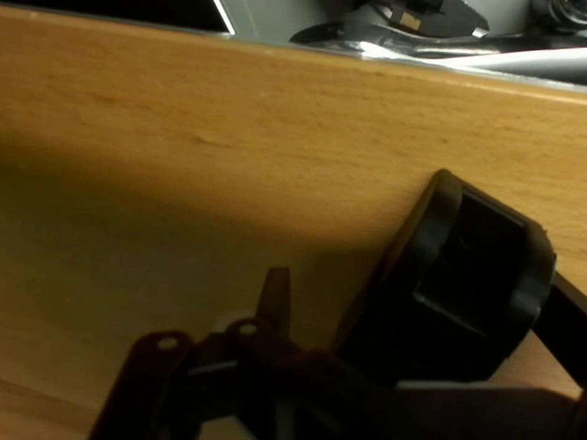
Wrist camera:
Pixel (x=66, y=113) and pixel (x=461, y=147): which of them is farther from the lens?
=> Pixel (x=66, y=113).
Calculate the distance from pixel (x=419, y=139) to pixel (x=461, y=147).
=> ~1.6 centimeters.
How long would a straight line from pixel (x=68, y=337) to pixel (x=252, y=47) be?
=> ~19.0 centimeters.
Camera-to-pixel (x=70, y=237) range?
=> ~23.4 centimeters.
